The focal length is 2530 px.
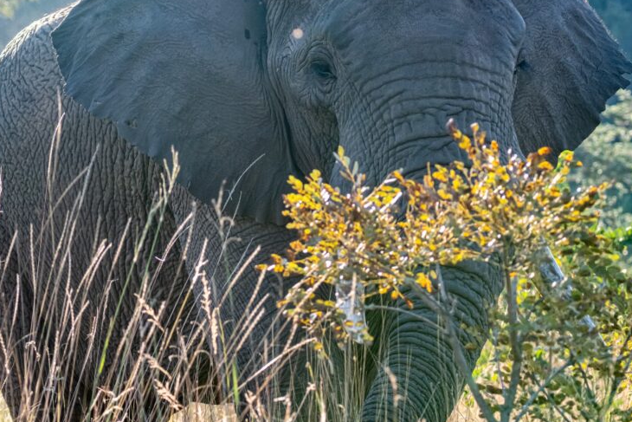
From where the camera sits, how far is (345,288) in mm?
6083

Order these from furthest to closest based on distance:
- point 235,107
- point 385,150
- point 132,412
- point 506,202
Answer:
point 132,412 → point 235,107 → point 385,150 → point 506,202

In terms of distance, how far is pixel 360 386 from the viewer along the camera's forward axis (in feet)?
26.0

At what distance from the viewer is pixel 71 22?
9405 mm

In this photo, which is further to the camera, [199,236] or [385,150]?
[199,236]

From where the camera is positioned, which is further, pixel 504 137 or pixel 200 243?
pixel 200 243

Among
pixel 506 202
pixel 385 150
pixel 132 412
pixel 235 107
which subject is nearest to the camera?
pixel 506 202

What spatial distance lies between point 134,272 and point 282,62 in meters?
2.25

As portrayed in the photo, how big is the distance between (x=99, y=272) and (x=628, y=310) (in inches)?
223

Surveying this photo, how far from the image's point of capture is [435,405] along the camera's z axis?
22.6 ft

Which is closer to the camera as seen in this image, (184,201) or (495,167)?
(495,167)

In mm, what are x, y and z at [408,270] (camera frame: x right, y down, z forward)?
(186, 121, 5123)

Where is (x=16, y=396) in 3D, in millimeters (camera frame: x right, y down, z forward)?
(-1432, 884, 12087)

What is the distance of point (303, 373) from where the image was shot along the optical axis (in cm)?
849

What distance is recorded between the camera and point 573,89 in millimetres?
9474

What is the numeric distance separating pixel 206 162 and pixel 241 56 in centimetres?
39

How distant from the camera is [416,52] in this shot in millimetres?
7426

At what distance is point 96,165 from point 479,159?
210 inches

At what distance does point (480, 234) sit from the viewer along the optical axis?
203 inches

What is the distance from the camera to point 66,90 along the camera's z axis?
368 inches

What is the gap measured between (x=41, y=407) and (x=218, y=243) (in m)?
2.25

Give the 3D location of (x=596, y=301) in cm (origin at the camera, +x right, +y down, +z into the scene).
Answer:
(58, 19, 525)

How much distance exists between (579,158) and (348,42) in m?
29.8
